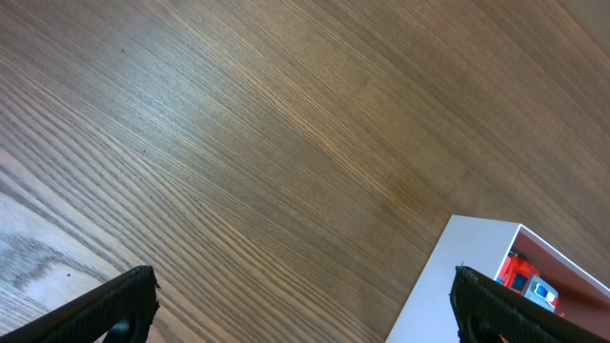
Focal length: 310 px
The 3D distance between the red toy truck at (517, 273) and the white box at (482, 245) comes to 0.050m.
